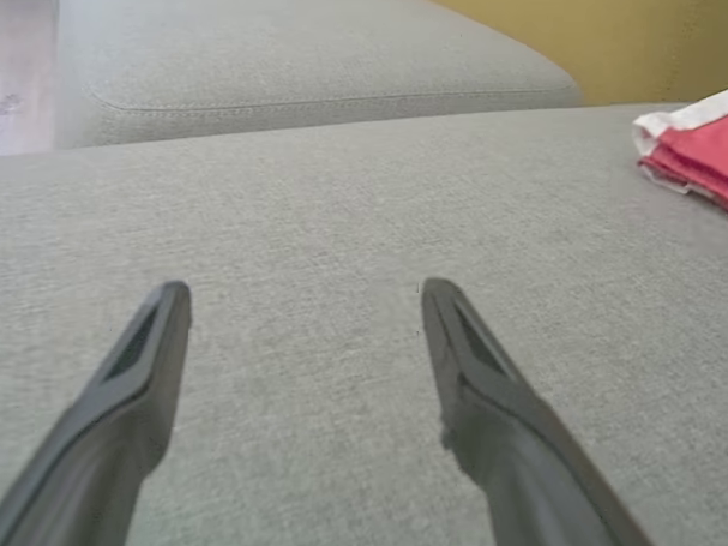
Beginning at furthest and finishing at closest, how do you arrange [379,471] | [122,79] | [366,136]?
[122,79] > [366,136] > [379,471]

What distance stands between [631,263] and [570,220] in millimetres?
34

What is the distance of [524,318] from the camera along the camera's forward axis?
20.4cm

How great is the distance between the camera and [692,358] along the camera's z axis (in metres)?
0.200

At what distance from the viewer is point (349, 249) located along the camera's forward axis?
0.743 ft

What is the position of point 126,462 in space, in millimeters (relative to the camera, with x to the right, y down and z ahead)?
(-30, 24, 72)

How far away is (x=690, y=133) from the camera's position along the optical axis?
12.12 inches

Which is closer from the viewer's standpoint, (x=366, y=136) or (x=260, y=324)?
(x=260, y=324)

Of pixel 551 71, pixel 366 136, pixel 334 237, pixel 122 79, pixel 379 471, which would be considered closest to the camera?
pixel 379 471

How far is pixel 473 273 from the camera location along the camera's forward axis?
222 mm

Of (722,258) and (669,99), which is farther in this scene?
(669,99)

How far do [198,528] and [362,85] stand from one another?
48.7 centimetres

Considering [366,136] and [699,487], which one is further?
[366,136]

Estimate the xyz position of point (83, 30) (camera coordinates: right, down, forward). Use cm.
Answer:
(-32.3, -28.1, 63.6)

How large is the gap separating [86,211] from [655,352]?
0.218 m

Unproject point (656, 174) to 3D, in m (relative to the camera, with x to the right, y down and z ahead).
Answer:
(0.151, -0.052, 0.318)

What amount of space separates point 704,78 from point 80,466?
0.751m

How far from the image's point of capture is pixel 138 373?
7.7 centimetres

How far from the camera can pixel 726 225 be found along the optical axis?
28.3 centimetres

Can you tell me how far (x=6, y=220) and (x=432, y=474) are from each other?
0.190m

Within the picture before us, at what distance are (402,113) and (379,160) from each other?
286 millimetres

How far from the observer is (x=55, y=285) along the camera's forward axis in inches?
7.46

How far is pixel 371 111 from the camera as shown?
55.8cm
